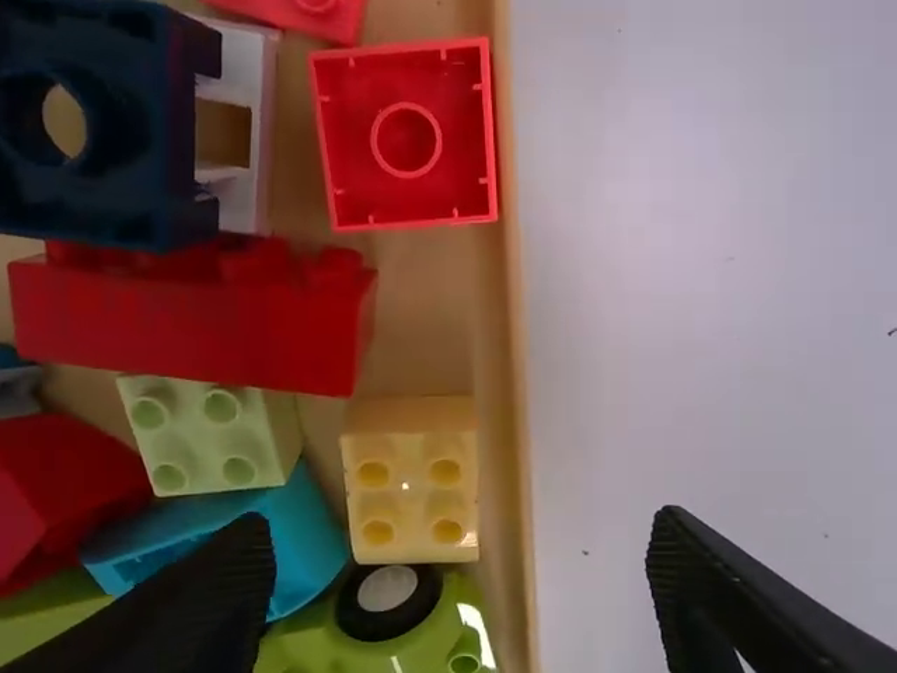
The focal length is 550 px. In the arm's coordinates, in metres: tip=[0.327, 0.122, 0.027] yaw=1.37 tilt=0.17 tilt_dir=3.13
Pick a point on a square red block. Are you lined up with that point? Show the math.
Square red block: pixel (407, 133)
Where the gripper would land: (467, 448)
Offset right in the picture ~ -0.010 m
Offset up in the picture ~ 0.068 m
Picture right, in the arm's axes = (cos(yaw), sin(yaw)) = (cos(1.37), sin(1.37)) = (0.199, 0.980)
Picture up, in the arm's axes = (-sin(yaw), cos(yaw)) = (-0.980, 0.199)
Move = offset right * picture right + offset up * picture up = -0.010 * (0.199, 0.980) + 0.068 * (-0.980, 0.199) = (-0.069, 0.004) m
New position = tip + move = (0.327, 0.122) + (-0.069, 0.004) = (0.258, 0.126) m
Distance to move = sqrt((-0.069)**2 + 0.004**2) = 0.069 m
Lined up (within 0.02 m)? 0.069 >= 0.02, so no
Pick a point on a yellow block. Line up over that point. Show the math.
Yellow block: pixel (409, 484)
Where the gripper would land: (467, 448)
Offset right in the picture ~ -0.013 m
Offset up in the picture ~ -0.010 m
Picture right, in the arm's axes = (cos(yaw), sin(yaw)) = (cos(1.37), sin(1.37)) = (0.199, 0.980)
Picture up, in the arm's axes = (-sin(yaw), cos(yaw)) = (-0.980, 0.199)
Move = offset right * picture right + offset up * picture up = -0.013 * (0.199, 0.980) + (-0.010) * (-0.980, 0.199) = (0.007, -0.015) m
New position = tip + move = (0.327, 0.122) + (0.007, -0.015) = (0.334, 0.107) m
Distance to move = sqrt(0.007**2 + (-0.015)**2) = 0.017 m
Lined up already (within 0.02 m)? 0.017 < 0.02, so yes
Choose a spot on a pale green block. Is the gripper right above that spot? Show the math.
Pale green block: pixel (210, 435)
Where the gripper would land: (467, 448)
Offset right in the picture ~ -0.058 m
Offset up in the picture ~ 0.005 m
Picture right, in the arm's axes = (cos(yaw), sin(yaw)) = (cos(1.37), sin(1.37)) = (0.199, 0.980)
Picture up, in the arm's axes = (-sin(yaw), cos(yaw)) = (-0.980, 0.199)
Move = offset right * picture right + offset up * picture up = -0.058 * (0.199, 0.980) + 0.005 * (-0.980, 0.199) = (-0.016, -0.056) m
New position = tip + move = (0.327, 0.122) + (-0.016, -0.056) = (0.311, 0.066) m
Distance to move = sqrt((-0.016)**2 + (-0.056)**2) = 0.058 m
Lined up (within 0.02 m)? 0.058 >= 0.02, so no
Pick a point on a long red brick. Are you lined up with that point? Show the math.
Long red brick: pixel (189, 316)
Where the gripper would land: (467, 448)
Offset right in the picture ~ -0.051 m
Offset up in the picture ~ 0.036 m
Picture right, in the arm's axes = (cos(yaw), sin(yaw)) = (cos(1.37), sin(1.37)) = (0.199, 0.980)
Picture up, in the arm's axes = (-sin(yaw), cos(yaw)) = (-0.980, 0.199)
Move = offset right * picture right + offset up * picture up = -0.051 * (0.199, 0.980) + 0.036 * (-0.980, 0.199) = (-0.045, -0.043) m
New position = tip + move = (0.327, 0.122) + (-0.045, -0.043) = (0.282, 0.079) m
Distance to move = sqrt((-0.045)**2 + (-0.043)**2) = 0.062 m
Lined up (within 0.02 m)? 0.062 >= 0.02, so no
